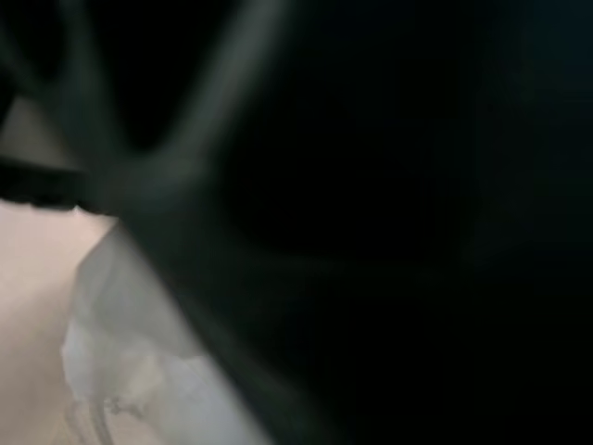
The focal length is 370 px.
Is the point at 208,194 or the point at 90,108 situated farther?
the point at 208,194

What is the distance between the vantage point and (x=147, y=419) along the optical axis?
10.9 cm

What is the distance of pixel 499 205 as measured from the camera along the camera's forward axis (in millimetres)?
111

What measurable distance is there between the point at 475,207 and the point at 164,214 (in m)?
0.107

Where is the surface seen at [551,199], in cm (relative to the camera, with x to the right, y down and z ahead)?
(7.7, -0.7, 10.7)

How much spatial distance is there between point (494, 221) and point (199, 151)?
100 millimetres

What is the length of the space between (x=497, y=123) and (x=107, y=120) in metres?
0.107

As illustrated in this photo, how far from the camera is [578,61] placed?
69 mm

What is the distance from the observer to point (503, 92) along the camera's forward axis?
10.2 centimetres

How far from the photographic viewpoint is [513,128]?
0.105 metres

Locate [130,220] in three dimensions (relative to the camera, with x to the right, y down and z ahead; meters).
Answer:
(-0.038, -0.001, 0.086)

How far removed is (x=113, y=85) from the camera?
0.284ft

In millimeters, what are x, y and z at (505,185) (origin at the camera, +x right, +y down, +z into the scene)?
(64, -11, 109)

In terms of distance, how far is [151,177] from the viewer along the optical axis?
10.4 centimetres

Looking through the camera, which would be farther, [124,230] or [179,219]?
[179,219]

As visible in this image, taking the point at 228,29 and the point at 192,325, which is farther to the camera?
the point at 192,325

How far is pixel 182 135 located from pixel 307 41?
0.069 m

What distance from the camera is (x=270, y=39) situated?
0.078 m

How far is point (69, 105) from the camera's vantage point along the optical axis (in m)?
0.092

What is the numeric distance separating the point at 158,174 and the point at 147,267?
3.4cm
